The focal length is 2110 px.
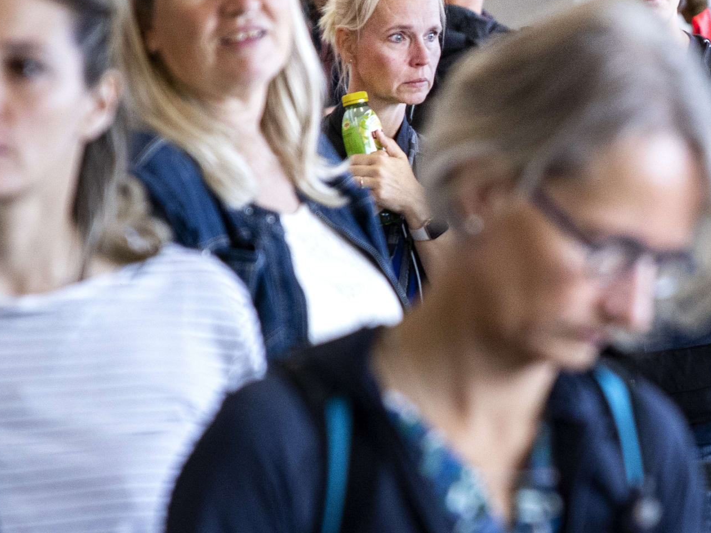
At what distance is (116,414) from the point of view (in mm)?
2167

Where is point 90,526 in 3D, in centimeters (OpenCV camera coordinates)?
(-26, 26, 216)

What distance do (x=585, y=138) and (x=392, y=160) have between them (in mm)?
2262

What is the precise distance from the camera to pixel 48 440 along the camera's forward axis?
216 cm

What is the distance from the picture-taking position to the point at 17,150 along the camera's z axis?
2185 mm

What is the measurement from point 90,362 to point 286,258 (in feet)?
1.79

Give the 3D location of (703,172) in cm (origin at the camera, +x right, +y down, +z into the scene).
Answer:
(26, -7, 160)

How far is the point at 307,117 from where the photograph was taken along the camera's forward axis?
2.93 meters

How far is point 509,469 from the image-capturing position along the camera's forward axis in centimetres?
168

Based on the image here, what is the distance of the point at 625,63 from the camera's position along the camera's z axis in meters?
1.58

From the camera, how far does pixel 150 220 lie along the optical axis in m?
2.36

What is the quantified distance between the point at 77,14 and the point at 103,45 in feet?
0.16

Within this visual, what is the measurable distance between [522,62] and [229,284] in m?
0.78

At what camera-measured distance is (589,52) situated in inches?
62.3

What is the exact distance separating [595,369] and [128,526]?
590 millimetres

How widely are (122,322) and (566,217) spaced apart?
2.55 feet

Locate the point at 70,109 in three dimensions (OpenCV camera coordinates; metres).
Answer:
(-0.29, -0.16, 2.24)

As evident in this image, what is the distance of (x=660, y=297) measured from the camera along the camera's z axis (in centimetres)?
160
